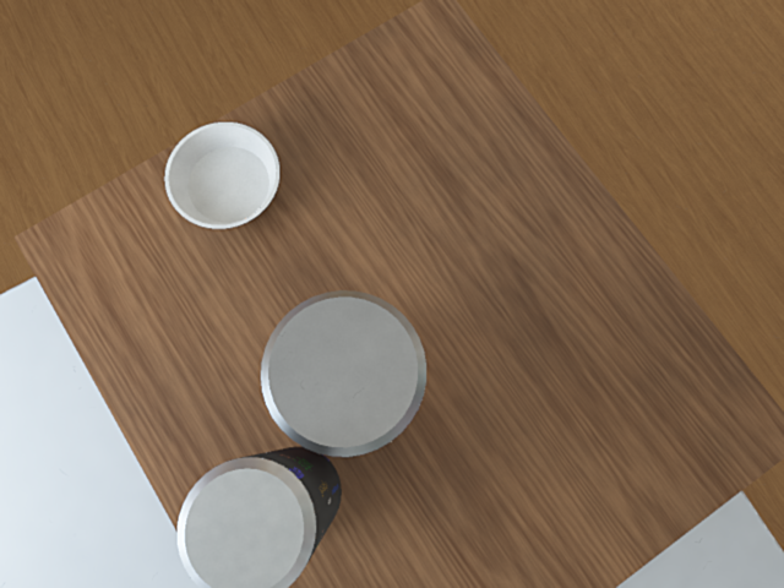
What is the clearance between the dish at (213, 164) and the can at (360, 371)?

8 centimeters.

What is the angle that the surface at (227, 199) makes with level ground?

0°.

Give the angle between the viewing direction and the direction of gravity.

13°.

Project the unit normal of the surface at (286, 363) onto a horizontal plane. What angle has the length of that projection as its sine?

0°.

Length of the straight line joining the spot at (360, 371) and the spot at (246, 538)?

8 centimeters.

